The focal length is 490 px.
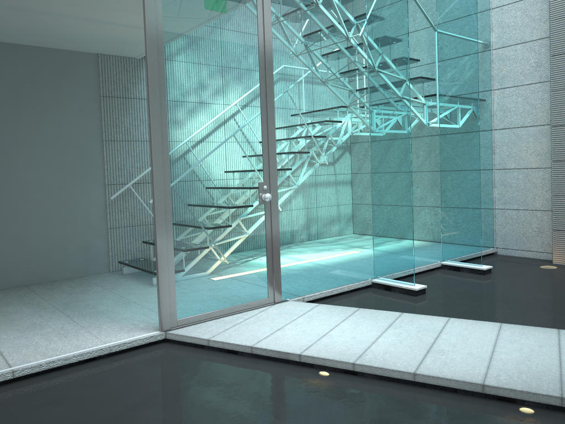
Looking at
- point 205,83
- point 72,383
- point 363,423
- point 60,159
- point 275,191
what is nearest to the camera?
point 363,423

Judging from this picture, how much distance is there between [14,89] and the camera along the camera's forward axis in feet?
13.2

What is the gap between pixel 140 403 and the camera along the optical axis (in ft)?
6.59

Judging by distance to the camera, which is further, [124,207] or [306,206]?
[124,207]

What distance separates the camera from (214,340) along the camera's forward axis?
8.40 ft

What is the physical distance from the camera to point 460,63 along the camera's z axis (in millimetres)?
4199

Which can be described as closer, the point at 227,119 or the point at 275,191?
the point at 227,119

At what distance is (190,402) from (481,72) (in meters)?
4.21

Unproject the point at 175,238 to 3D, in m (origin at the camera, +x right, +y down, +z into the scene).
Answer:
(-0.61, 0.25, 2.78)

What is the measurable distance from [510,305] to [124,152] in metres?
3.47

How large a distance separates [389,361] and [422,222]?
7.39 feet

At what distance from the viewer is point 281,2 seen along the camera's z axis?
10.6ft

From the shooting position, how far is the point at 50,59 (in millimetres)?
4190

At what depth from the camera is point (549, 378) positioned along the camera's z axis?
1.96 metres

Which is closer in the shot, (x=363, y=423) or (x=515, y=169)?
(x=363, y=423)

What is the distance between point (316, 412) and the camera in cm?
188

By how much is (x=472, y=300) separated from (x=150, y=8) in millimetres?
2747

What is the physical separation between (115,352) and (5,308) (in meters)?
1.29

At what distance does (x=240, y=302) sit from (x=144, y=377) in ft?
2.96

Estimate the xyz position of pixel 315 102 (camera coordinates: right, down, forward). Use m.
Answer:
(0.23, -0.65, 3.44)

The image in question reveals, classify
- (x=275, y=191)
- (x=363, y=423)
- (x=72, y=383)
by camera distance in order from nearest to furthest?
(x=363, y=423) < (x=72, y=383) < (x=275, y=191)

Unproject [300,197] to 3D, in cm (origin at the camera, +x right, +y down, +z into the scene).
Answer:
(12, 2, 336)

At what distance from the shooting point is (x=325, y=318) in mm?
2869
